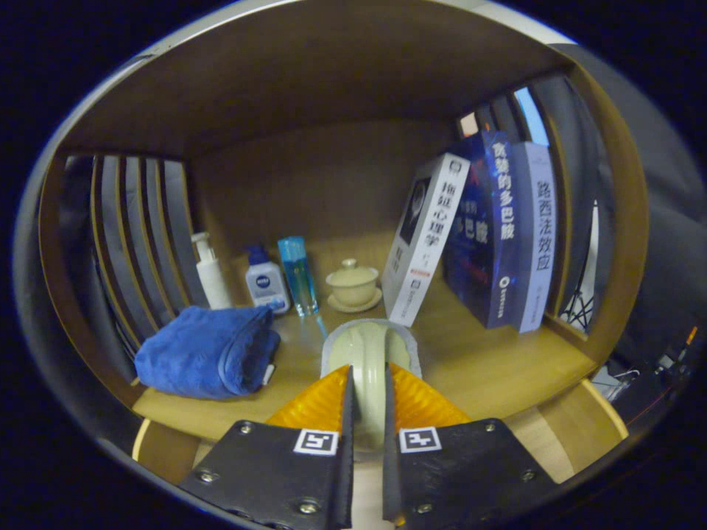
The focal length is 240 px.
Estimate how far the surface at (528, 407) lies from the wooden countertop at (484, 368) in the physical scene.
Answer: Just about 2.9 inches.
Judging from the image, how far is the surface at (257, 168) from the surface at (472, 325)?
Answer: Approximately 18.1 inches.
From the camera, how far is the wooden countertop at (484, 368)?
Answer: Maybe 7.8 inches.
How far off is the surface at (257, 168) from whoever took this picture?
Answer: It's about 15.3 inches away.
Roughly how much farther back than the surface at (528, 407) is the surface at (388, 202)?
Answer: By about 11.4 inches.
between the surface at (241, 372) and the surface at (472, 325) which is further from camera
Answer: I'd go with the surface at (472, 325).
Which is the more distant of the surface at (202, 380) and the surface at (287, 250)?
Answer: It's the surface at (287, 250).
